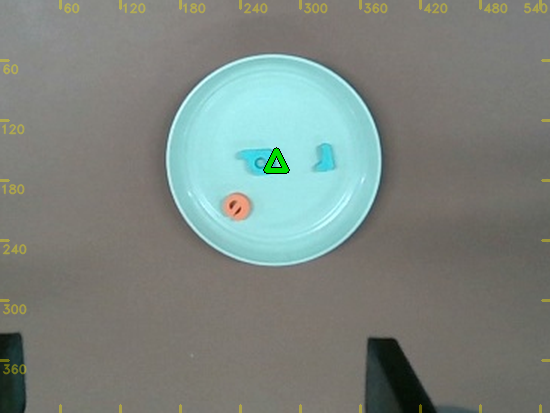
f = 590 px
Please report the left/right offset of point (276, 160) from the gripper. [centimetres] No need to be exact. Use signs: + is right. 5
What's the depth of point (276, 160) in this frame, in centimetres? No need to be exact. 56
